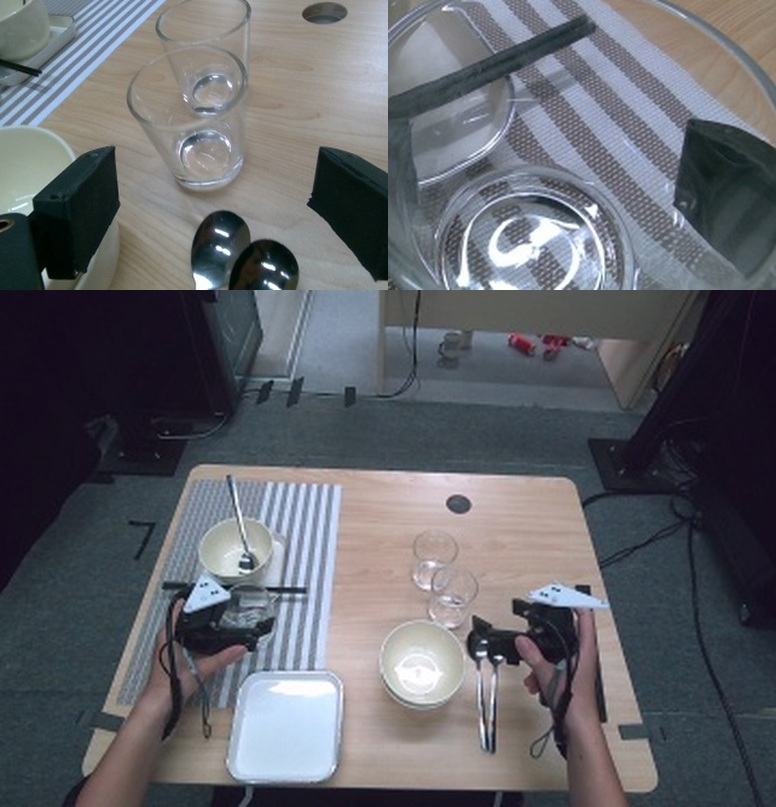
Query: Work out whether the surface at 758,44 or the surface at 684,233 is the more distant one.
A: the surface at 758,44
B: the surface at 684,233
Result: A
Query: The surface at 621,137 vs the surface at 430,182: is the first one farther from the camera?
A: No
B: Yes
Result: B
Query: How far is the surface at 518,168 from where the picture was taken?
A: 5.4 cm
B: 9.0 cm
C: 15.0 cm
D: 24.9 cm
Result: C
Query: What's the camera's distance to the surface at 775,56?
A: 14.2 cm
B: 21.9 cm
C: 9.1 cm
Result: B
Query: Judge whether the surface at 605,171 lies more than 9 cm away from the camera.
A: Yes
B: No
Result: A
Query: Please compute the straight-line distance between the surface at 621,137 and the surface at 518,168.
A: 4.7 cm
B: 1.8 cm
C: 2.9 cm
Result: A
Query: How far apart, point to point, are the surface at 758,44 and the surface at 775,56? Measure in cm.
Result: 1.0 cm
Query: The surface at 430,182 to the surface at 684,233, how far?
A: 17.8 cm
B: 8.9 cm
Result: B
